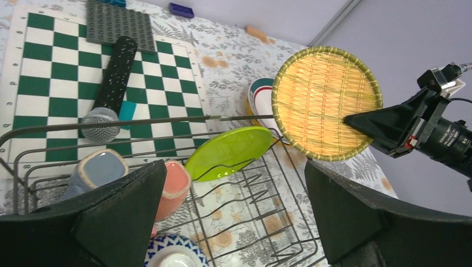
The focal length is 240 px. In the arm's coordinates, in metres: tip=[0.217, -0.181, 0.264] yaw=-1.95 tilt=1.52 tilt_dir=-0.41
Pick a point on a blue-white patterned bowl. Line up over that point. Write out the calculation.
Blue-white patterned bowl: at (172, 250)
Going straight down, the gripper lands at: (147, 245)
Gap right in the picture ≈ 0.018 m
Gap up in the picture ≈ -0.016 m
Picture right, in the arm's axes = (cos(yaw), sin(yaw)) = (cos(-1.95), sin(-1.95)) = (-0.370, -0.929)
Picture up, in the arm's axes = (-sin(yaw), cos(yaw)) = (0.929, -0.370)
Move = gap right × picture right + gap up × picture up = 0.018 × (-0.370, -0.929) + (-0.016) × (0.929, -0.370) = (-0.022, -0.011) m
New position = tip + move = (0.217, -0.181) + (-0.022, -0.011) = (0.195, -0.192) m
Length of the move = √((-0.022)² + (-0.011)²) = 0.025 m
Lined up before the move (within 0.02 m)? 0.025 ≥ 0.02, so no
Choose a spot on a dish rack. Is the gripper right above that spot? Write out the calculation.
Dish rack: at (248, 222)
Going straight down, the gripper lands at: (147, 245)
Gap right in the picture ≈ 0.165 m
Gap up in the picture ≈ 0.056 m
Picture right, in the arm's axes = (cos(yaw), sin(yaw)) = (cos(-1.95), sin(-1.95)) = (-0.370, -0.929)
Picture up, in the arm's axes = (-sin(yaw), cos(yaw)) = (0.929, -0.370)
Move = gap right × picture right + gap up × picture up = 0.165 × (-0.370, -0.929) + 0.056 × (0.929, -0.370) = (-0.009, -0.174) m
New position = tip + move = (0.217, -0.181) + (-0.009, -0.174) = (0.208, -0.355) m
Length of the move = √((-0.009)² + (-0.174)²) = 0.174 m
Lined up (within 0.02 m)? 0.174 ≥ 0.02, so no
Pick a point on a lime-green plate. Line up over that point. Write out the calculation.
Lime-green plate: at (226, 152)
Going straight down, the gripper lands at: (147, 245)
Gap right in the picture ≈ 0.069 m
Gap up in the picture ≈ 0.117 m
Picture right, in the arm's axes = (cos(yaw), sin(yaw)) = (cos(-1.95), sin(-1.95)) = (-0.370, -0.929)
Picture up, in the arm's axes = (-sin(yaw), cos(yaw)) = (0.929, -0.370)
Move = gap right × picture right + gap up × picture up = 0.069 × (-0.370, -0.929) + 0.117 × (0.929, -0.370) = (0.083, -0.107) m
New position = tip + move = (0.217, -0.181) + (0.083, -0.107) = (0.300, -0.288) m
Length of the move = √(0.083² + (-0.107)²) = 0.135 m
Lined up before the move (within 0.02 m)? 0.135 ≥ 0.02, so no
